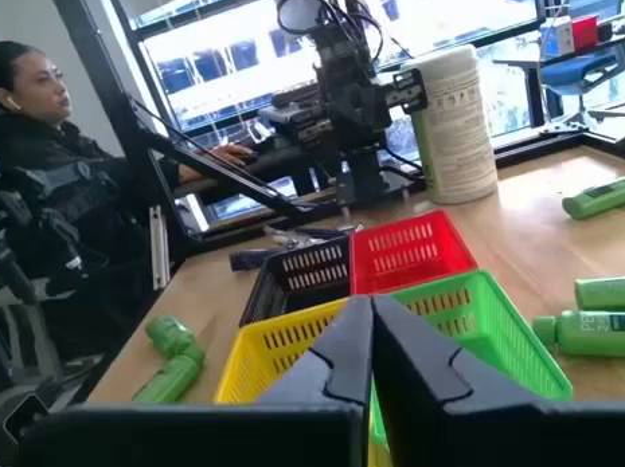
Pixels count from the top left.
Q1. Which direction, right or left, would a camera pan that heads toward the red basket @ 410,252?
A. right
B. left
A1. A

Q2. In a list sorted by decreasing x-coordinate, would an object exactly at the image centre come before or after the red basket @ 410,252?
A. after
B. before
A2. A

